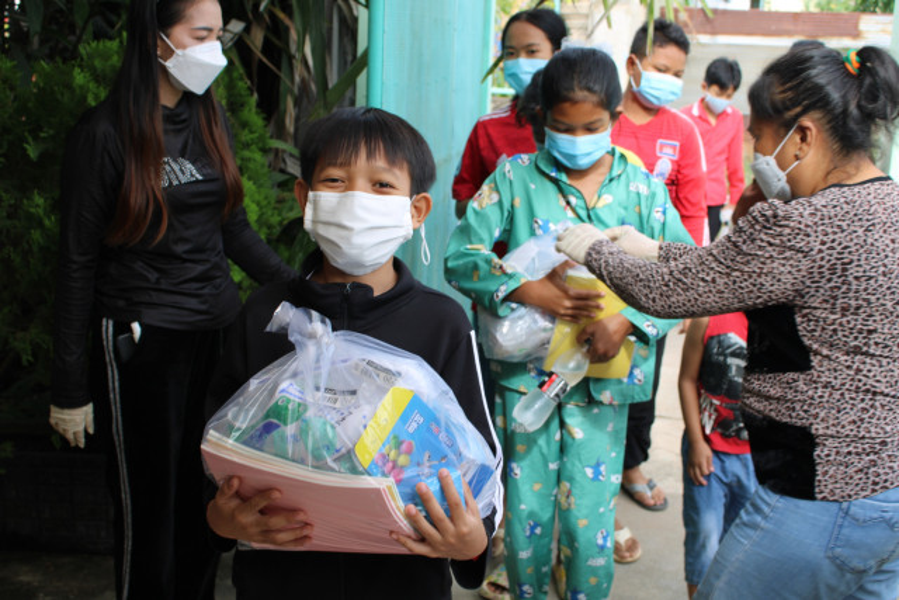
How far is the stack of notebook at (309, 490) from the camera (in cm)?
120.0
